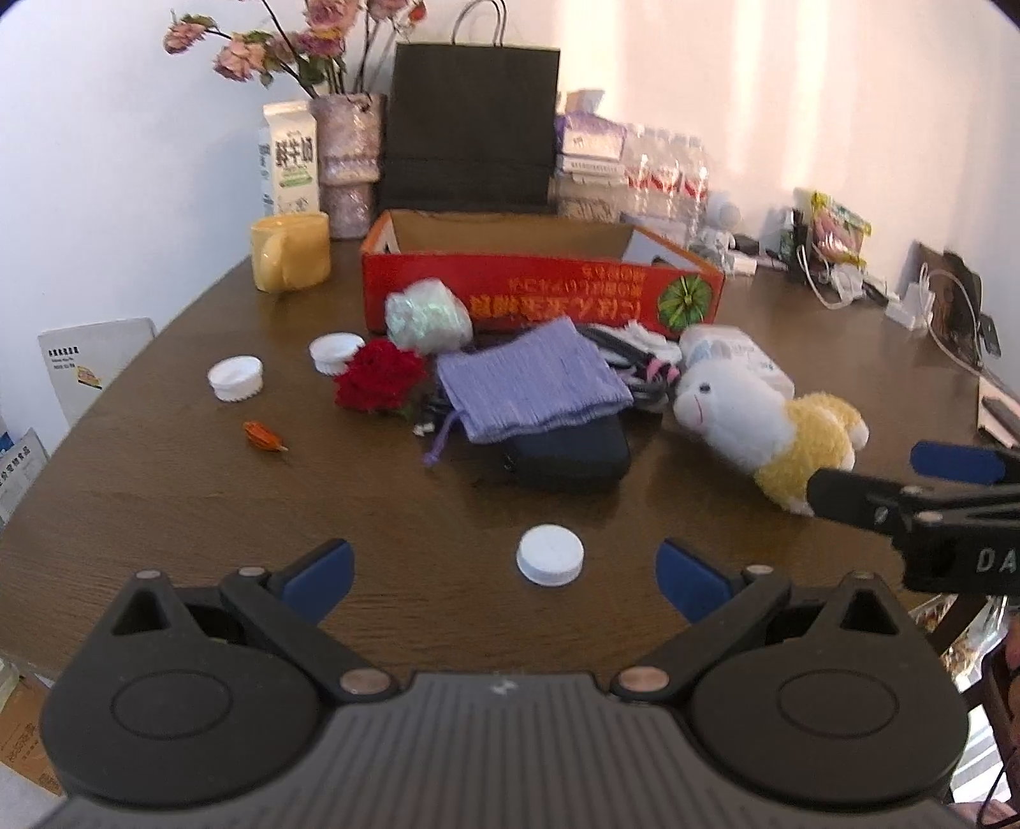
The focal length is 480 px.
| farther from lens, the smooth white round lid or the dark blue zip pouch | dark blue zip pouch |
| the shiny crumpled wrapper width (centimeters) | 6.0 |
| breadth of the dark blue zip pouch (centimeters) | 3.5 |
| the lilac knitted drawstring bag depth value (centimeters) | 26.5 |
| the dark blue zip pouch measured length (centimeters) | 6.5 |
| d(the yellow mug @ (289,253), the red fabric rose @ (380,376)) (centimeters) | 28.1 |
